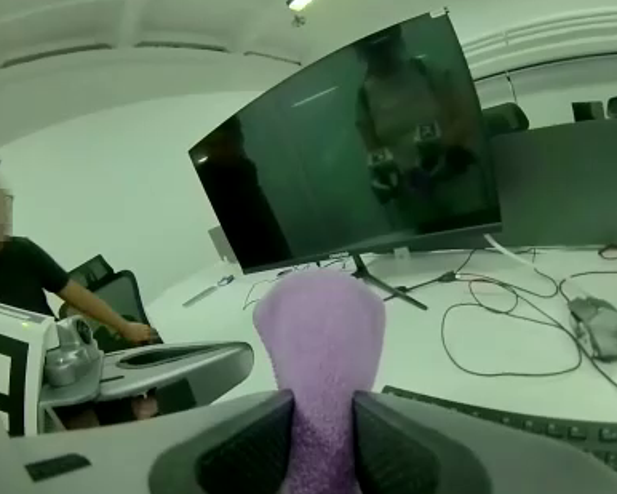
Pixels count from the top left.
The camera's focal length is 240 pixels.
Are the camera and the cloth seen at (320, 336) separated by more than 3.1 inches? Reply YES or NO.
YES.
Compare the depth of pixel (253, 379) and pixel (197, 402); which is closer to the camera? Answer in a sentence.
Pixel (197, 402) is nearer.
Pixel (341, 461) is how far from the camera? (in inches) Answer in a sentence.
Pixel (341, 461) sits about 3.2 inches away.
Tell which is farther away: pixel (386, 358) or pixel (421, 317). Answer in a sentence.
The farther one is pixel (421, 317).
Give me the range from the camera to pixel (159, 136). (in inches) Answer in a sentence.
It's roughly 86.8 inches from the lens.
